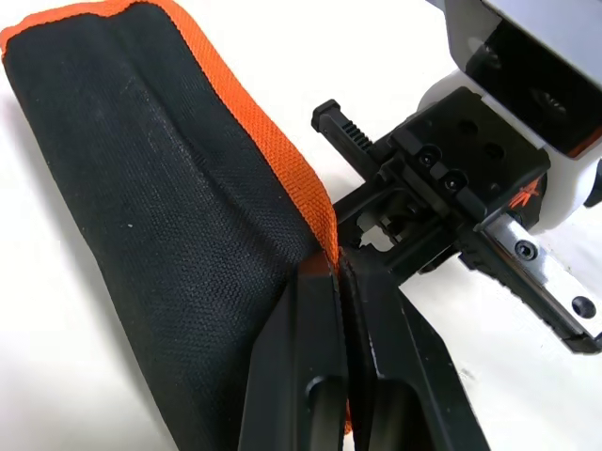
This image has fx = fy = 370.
sensor-to-point at (325, 131) distance: 15 cm
the point at (282, 216) distance from lens: 10 cm
measured depth of the point at (535, 23): 8 cm
depth to the point at (40, 64): 12 cm
camera-to-point at (272, 214) distance: 10 cm
camera range to the point at (431, 142): 10 cm
the point at (114, 277) z-depth: 10 cm
